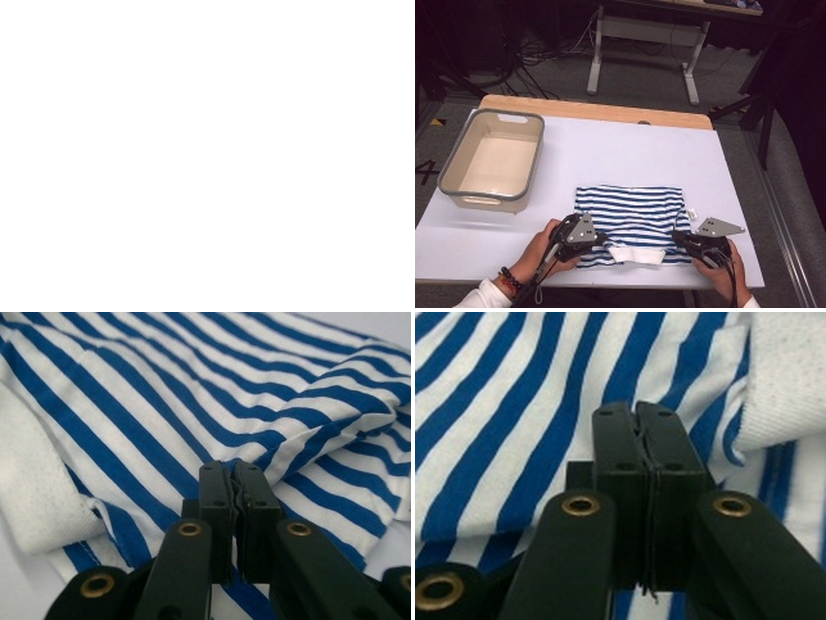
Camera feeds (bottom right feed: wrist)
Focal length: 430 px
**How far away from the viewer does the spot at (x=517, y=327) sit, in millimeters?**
176mm

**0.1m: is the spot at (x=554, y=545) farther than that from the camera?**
No

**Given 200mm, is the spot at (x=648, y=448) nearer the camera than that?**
Yes

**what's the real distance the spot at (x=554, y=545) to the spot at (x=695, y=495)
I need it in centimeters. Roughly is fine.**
3cm

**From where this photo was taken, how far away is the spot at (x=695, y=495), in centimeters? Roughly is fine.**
8cm

